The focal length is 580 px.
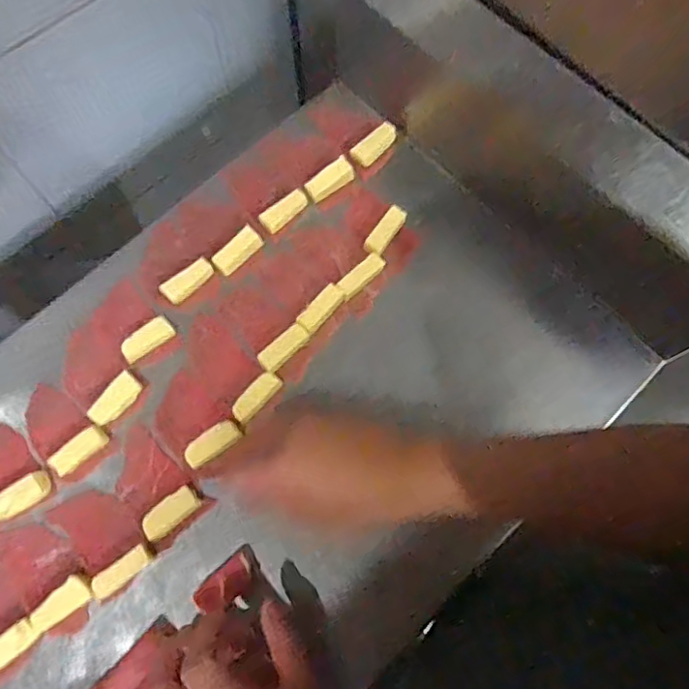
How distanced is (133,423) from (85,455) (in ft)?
0.147

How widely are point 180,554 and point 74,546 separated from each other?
8.8 centimetres

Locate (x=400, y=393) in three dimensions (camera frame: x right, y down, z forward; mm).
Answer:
(49, 43, 512)

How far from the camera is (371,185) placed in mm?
570

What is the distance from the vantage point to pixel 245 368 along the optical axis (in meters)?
0.527

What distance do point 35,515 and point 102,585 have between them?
0.267 ft

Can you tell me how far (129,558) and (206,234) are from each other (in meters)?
0.293

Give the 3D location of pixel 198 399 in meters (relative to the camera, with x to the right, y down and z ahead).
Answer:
(-0.130, 0.049, 0.514)

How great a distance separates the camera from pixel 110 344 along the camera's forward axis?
52.5cm

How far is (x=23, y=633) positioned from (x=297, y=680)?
22.3 centimetres

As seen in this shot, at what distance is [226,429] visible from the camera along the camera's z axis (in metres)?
0.488

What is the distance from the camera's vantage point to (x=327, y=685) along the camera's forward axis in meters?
0.422

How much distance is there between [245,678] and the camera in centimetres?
36.7

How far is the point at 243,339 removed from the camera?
0.531 meters

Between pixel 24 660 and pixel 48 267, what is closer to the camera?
pixel 24 660

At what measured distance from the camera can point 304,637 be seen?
441 mm

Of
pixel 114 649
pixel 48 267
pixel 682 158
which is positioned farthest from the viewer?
pixel 48 267

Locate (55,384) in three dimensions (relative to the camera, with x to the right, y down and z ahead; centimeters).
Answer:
(-25.5, 3.5, 50.9)

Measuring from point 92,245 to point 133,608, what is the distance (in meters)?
0.609

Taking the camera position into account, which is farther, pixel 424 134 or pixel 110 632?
pixel 424 134

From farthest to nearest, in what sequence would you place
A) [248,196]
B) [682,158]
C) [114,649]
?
[248,196] → [114,649] → [682,158]

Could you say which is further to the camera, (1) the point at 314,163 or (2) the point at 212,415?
(1) the point at 314,163

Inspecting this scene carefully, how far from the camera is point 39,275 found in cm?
87.0
